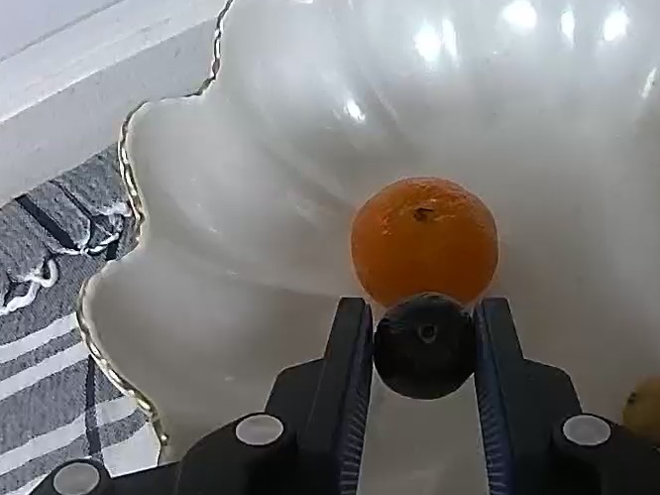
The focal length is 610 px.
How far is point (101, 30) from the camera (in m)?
0.240
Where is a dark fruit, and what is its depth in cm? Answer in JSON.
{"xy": [426, 334], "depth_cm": 11.4}
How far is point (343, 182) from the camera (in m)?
0.231
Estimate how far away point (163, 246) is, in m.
0.167
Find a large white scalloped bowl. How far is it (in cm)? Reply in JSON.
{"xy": [530, 70], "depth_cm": 25.9}
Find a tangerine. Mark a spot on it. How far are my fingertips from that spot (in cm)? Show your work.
Where the fingertips would meet: pixel (421, 319), depth ≈ 13.1 cm
Tangerine: pixel (426, 236), depth ≈ 18.0 cm
Forward = object depth - fingertip depth = 18.0 - 13.1 = 4.9 cm
Right of the fingertips ≈ 0.2 cm
Down from the fingertips ≈ -1.2 cm
Total distance = sqrt(forward^2 + right^2 + down^2) = sqrt(4.9^2 + 0.2^2 + (-1.2)^2) = 5.0 cm
